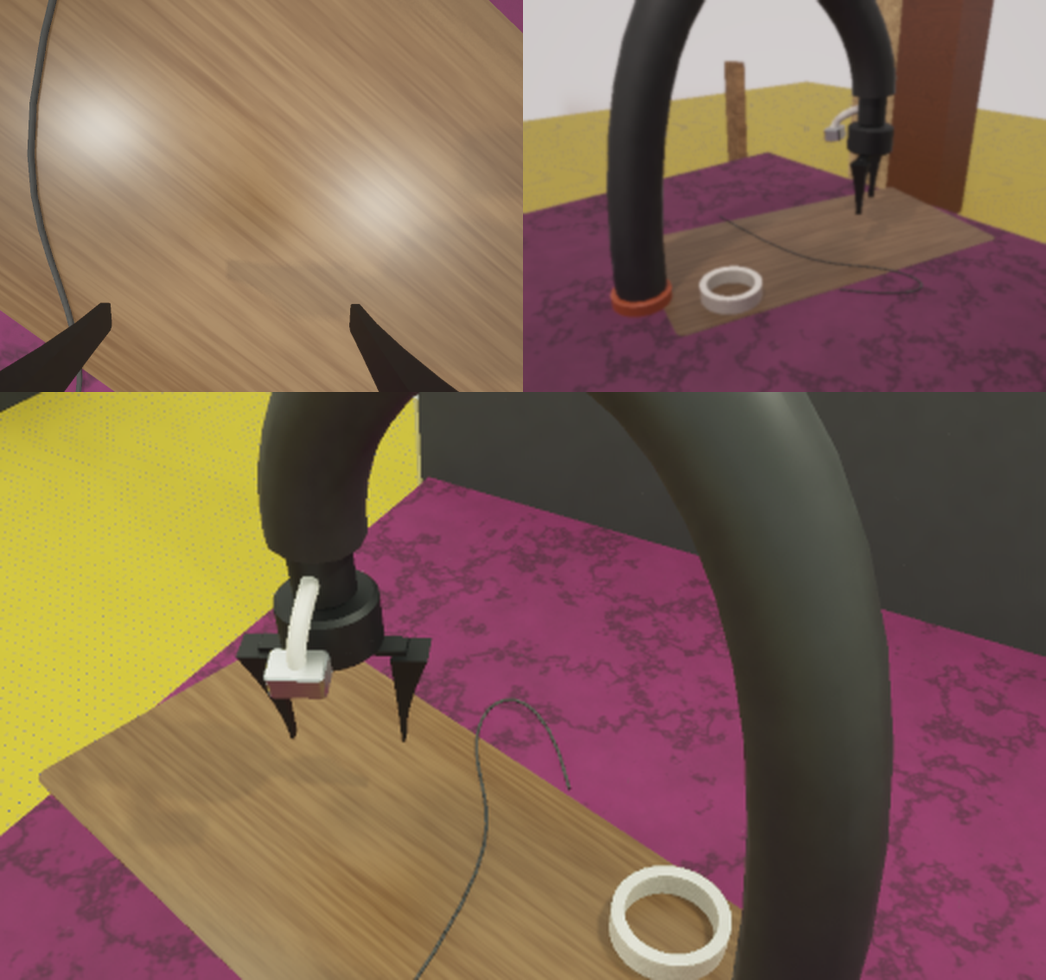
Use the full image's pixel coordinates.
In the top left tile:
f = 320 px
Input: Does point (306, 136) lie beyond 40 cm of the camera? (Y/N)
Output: N
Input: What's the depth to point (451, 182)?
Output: 18.3 cm
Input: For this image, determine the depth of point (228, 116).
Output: 17.9 cm
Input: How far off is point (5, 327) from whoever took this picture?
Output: 20.3 cm
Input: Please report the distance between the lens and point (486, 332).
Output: 19.8 cm
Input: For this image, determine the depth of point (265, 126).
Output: 18.0 cm
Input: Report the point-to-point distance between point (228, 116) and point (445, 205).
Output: 13.6 cm
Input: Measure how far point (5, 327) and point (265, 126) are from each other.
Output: 21.0 cm
